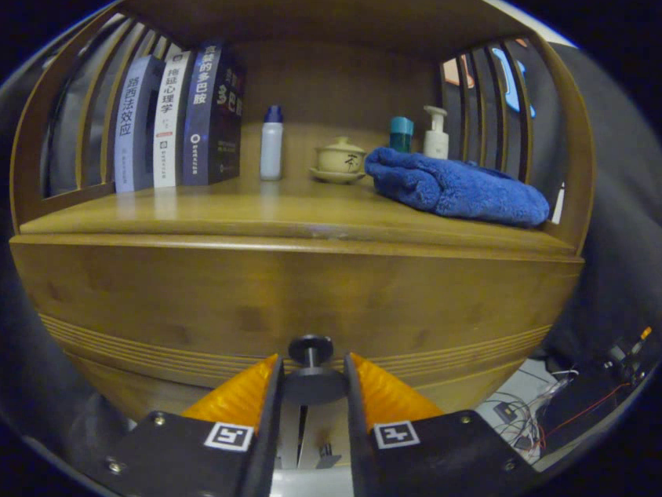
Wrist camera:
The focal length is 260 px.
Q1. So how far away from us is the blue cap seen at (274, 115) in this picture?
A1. It's roughly 33 centimeters from the lens.

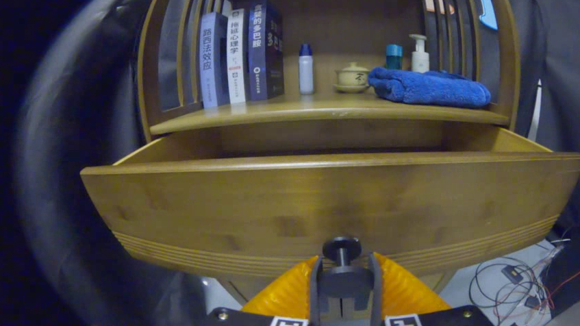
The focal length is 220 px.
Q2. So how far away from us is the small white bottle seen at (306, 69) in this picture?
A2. It's roughly 46 centimeters from the lens.

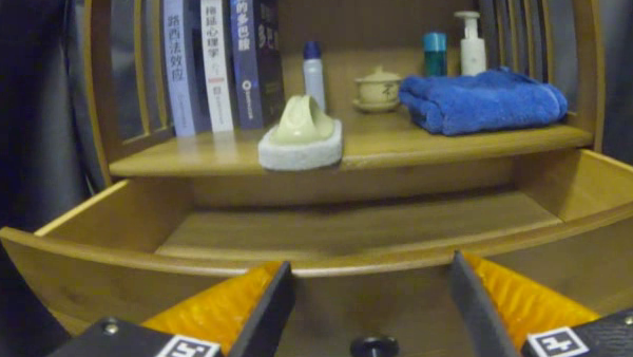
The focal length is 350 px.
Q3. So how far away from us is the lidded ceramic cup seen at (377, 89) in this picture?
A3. It's roughly 51 centimeters from the lens.

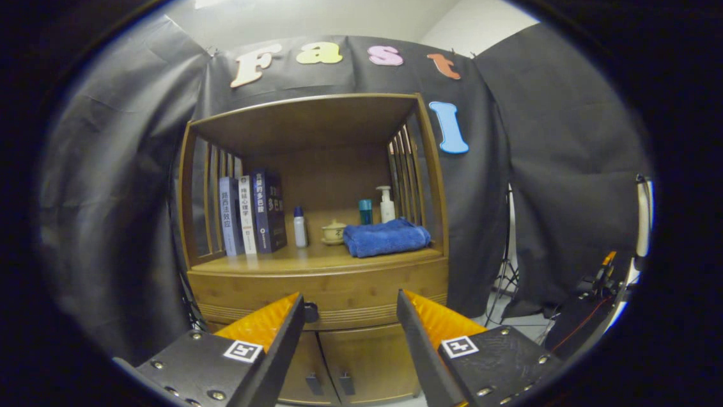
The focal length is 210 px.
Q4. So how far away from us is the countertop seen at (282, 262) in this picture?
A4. It's roughly 41 centimeters from the lens.

